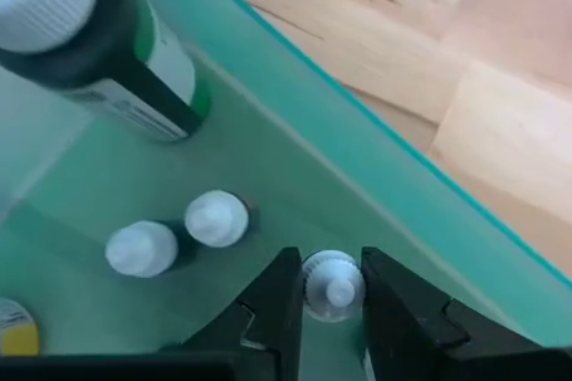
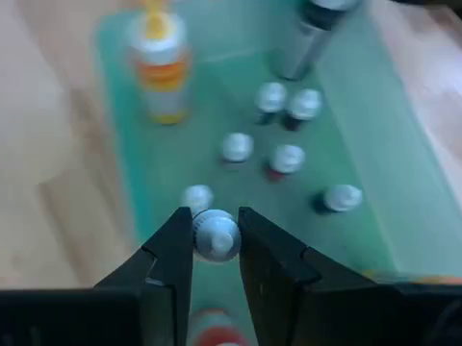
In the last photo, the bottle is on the left.
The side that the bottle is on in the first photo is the left.
